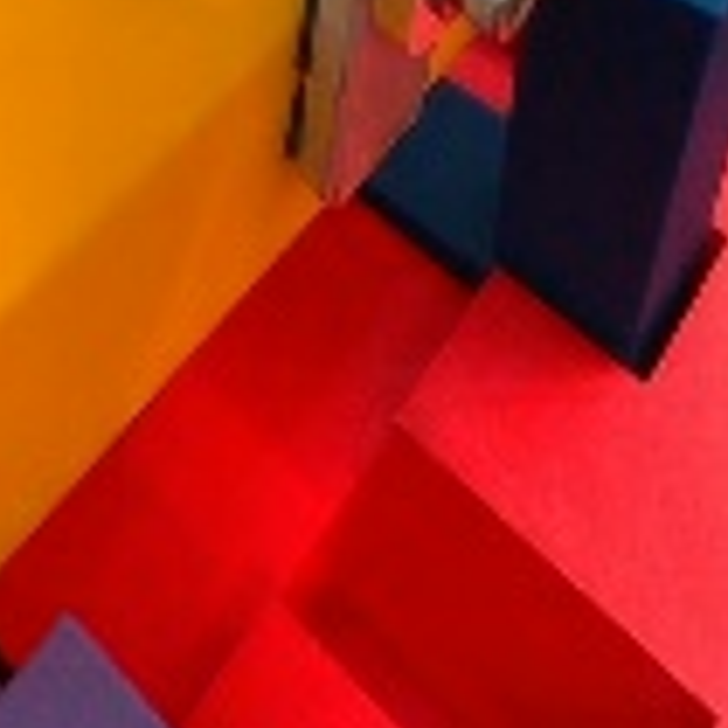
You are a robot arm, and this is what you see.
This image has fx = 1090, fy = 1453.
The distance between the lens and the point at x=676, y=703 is 18.9 centimeters.
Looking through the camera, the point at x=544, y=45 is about 18.1 centimeters away.
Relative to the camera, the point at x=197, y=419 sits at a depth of 20.8 centimeters.
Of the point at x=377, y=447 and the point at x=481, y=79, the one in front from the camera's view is the point at x=377, y=447.
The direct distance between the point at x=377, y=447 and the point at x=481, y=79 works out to 7.8 centimeters.
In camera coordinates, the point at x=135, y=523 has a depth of 19.8 centimeters.
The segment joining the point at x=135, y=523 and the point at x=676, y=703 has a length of 9.3 centimeters.
